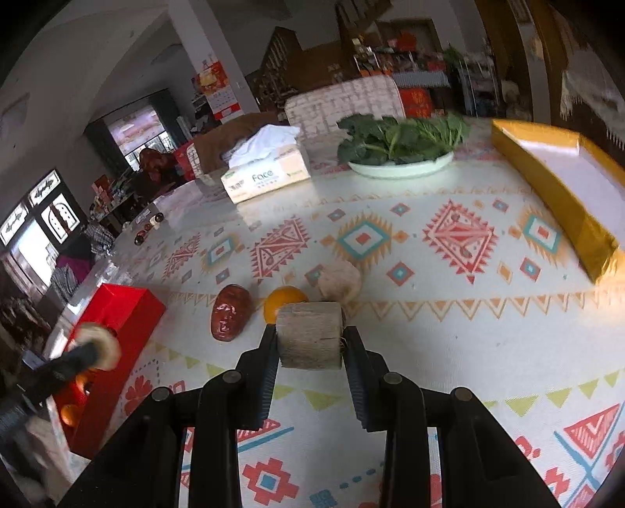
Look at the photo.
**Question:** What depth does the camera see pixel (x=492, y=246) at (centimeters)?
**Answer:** 15.6 cm

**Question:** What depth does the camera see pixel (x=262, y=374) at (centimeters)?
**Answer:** 7.9 cm

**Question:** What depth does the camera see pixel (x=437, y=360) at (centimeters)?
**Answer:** 12.0 cm

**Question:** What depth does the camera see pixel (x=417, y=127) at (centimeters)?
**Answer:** 23.6 cm

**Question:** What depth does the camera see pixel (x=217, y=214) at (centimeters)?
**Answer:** 39.7 cm

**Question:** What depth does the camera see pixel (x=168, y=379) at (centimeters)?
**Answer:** 17.6 cm

